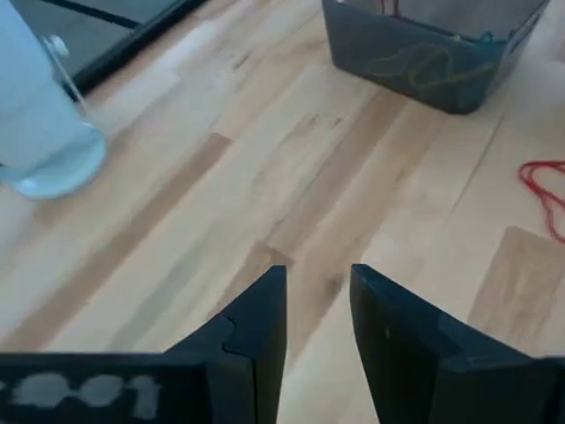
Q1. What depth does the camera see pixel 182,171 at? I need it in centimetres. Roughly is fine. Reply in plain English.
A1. Looks like 39 cm.

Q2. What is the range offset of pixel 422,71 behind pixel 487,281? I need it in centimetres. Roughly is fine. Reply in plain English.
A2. Estimated 9 cm.

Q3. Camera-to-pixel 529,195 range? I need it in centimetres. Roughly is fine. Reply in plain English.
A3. Pixel 529,195 sits about 32 cm away.

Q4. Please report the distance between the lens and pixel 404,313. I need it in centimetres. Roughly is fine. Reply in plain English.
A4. Roughly 7 cm.

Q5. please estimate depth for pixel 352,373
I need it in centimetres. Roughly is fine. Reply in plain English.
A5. Close to 26 cm.

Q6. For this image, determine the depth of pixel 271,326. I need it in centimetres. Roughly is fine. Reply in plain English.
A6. That's 7 cm.

